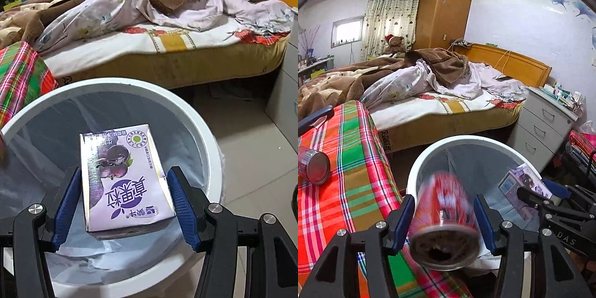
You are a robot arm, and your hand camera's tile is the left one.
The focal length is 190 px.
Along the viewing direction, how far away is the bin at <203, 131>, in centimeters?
Approx. 16.7 cm.

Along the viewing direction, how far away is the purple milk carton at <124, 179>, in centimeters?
Approx. 10.9 cm.

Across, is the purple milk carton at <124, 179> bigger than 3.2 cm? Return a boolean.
True

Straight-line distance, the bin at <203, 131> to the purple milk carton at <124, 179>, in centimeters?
Approx. 9.6 cm.

